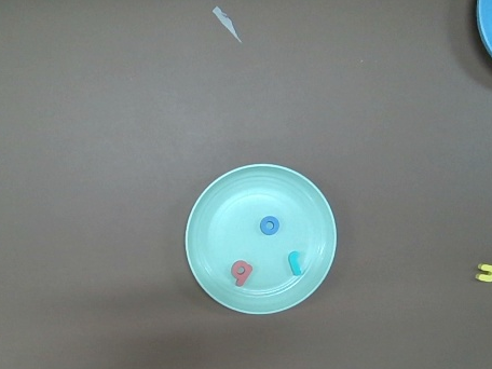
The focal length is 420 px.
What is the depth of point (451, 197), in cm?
56.5
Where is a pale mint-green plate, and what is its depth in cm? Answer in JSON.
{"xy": [224, 234], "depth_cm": 56.4}
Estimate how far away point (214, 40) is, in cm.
53.7
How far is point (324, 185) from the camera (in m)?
0.561
